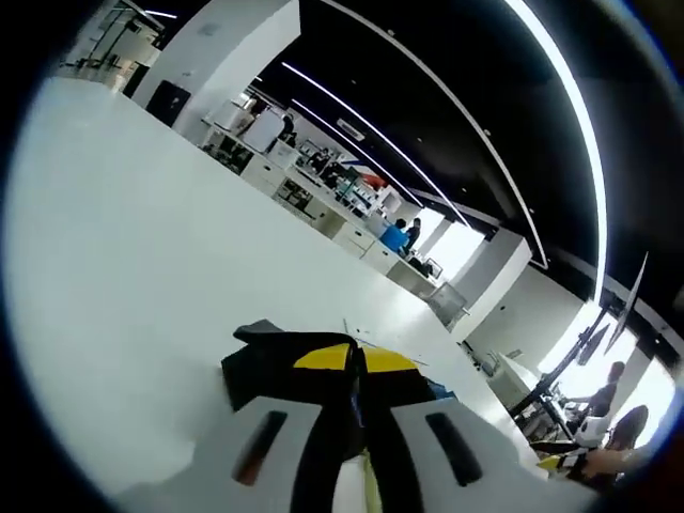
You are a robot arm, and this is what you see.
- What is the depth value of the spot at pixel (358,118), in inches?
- Its depth is about 186.4 inches.
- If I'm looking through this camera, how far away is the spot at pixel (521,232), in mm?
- 3701 millimetres from the camera.
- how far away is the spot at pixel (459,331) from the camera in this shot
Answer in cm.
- Around 396.4 centimetres.
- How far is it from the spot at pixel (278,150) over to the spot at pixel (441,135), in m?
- Estimated: 2.704 metres.
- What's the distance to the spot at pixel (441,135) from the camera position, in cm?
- 317.1 centimetres.
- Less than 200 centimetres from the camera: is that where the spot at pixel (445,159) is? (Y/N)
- N
